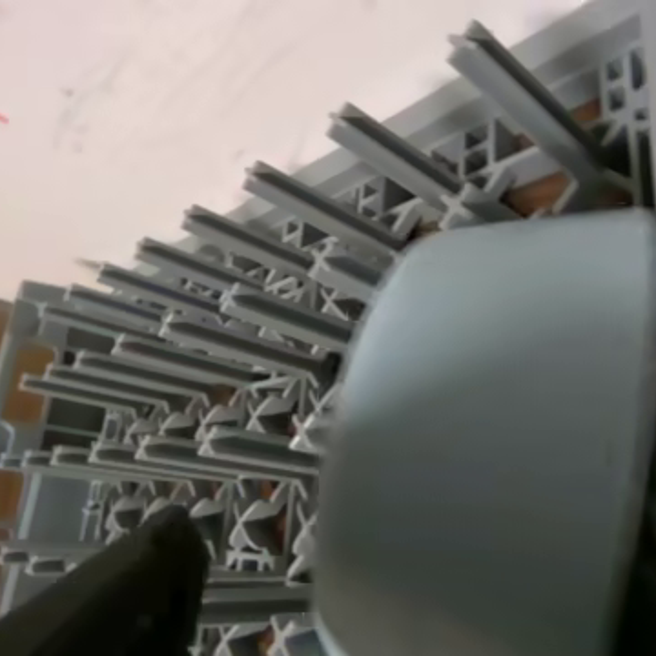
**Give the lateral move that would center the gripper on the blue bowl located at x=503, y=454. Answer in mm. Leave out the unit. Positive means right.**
+17

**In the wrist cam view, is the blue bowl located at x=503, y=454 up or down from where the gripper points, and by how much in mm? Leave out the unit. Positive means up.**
+24

